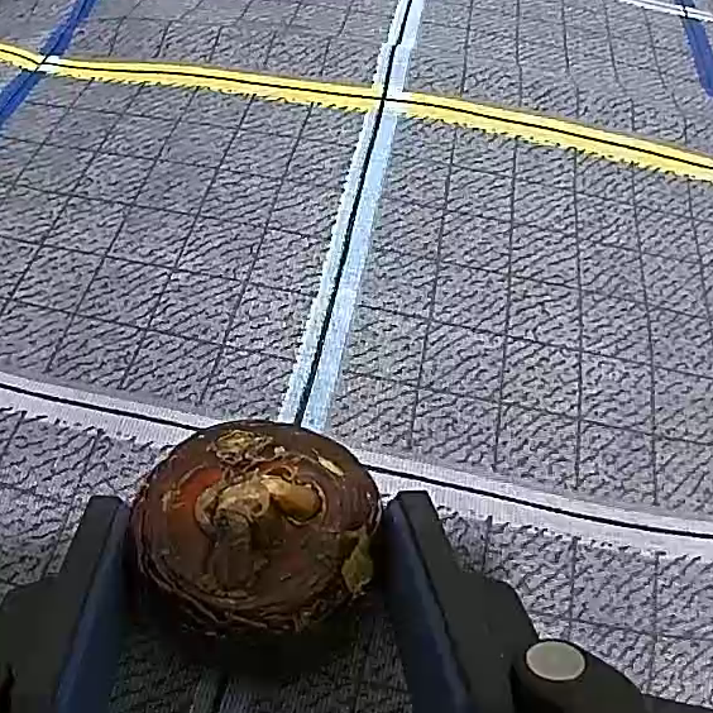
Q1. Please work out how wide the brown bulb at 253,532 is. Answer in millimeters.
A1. Around 36 mm, I'd say.

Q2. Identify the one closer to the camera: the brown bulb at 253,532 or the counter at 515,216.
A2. Looks like the brown bulb.

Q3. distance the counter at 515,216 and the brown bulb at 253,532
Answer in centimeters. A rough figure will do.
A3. I'd say 11 cm.

